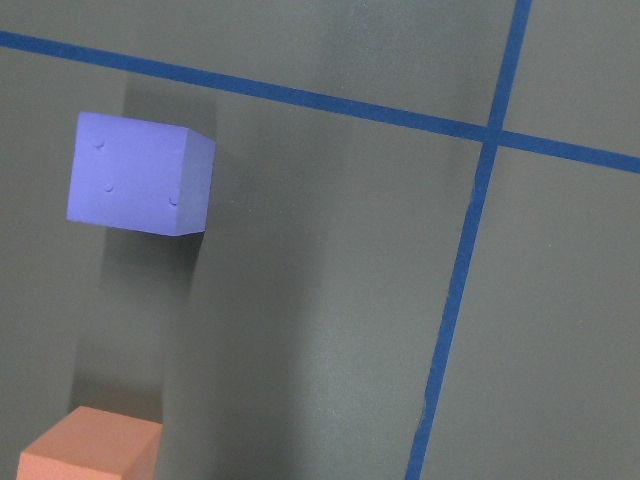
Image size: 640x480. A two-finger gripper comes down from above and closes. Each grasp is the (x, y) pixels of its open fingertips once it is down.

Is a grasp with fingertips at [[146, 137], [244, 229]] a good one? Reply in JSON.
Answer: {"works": false, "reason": "finger_hits_object"}

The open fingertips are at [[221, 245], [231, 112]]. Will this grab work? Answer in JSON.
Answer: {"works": false, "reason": "slips"}

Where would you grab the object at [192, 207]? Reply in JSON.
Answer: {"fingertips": [[157, 111], [158, 244]]}

